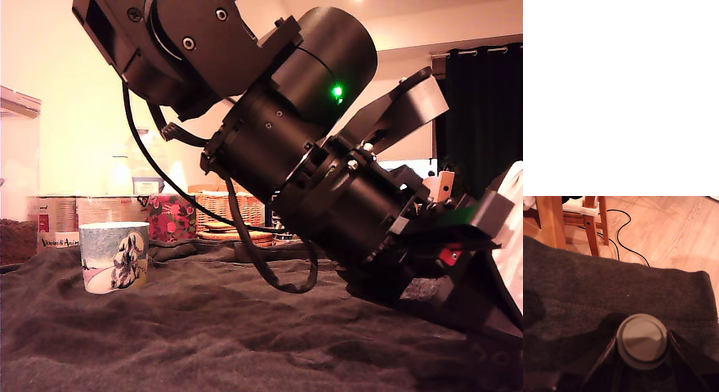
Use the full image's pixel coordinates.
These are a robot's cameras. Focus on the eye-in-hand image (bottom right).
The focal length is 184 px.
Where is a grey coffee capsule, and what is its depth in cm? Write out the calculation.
Position in the image: (642, 341)
Edge pixels: (641, 313), (641, 370)
Size in pixels = 370 − 313 = 57 px
Real size ≈ 3.5 cm
Distance from the camera = focal length × real size ÷ size in pixels = 184 × 3.5 ÷ 57 = 11.3 cm
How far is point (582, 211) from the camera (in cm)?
64.5
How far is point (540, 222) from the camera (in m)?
0.320
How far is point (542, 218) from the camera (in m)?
0.315
